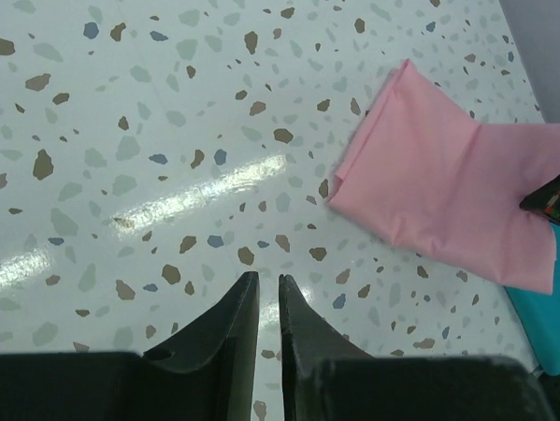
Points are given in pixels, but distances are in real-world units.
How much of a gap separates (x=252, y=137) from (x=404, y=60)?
226 mm

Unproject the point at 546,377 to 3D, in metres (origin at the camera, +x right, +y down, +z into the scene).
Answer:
(0.352, 0.220, 0.463)

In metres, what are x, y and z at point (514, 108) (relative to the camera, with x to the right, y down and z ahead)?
(0.333, -0.145, 0.507)

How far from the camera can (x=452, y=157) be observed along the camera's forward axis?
0.426 meters

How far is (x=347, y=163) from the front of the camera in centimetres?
39.8

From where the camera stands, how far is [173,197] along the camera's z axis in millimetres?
336

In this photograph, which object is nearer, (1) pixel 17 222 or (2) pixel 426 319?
(1) pixel 17 222

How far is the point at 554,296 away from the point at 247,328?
1.675ft

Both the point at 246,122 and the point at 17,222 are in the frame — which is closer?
the point at 17,222

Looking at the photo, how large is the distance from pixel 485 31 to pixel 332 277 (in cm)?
41.5

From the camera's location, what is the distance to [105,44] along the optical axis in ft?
1.084

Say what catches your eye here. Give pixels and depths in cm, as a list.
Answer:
- speckled table (151, 113): 33.8 cm

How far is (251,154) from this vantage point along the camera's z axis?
0.366m

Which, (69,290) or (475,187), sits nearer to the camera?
(69,290)

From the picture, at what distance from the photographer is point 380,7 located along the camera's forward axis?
443 millimetres

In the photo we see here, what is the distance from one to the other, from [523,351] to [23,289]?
0.565m

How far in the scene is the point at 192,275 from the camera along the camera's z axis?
13.13 inches

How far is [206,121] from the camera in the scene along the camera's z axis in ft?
1.162
